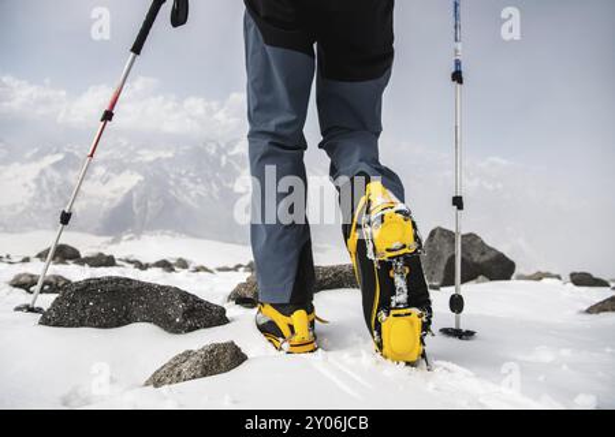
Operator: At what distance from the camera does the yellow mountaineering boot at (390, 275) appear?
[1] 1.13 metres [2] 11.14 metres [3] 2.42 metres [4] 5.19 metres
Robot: [1] 1.13 metres
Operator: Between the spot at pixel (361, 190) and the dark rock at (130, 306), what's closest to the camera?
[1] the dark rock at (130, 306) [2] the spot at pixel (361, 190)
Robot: [2] the spot at pixel (361, 190)
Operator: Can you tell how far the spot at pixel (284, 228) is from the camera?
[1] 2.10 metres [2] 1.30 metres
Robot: [2] 1.30 metres
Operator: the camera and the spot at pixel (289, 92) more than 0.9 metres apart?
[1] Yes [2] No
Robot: [1] Yes
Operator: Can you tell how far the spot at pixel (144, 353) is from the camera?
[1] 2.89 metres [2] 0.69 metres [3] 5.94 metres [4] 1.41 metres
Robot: [4] 1.41 metres
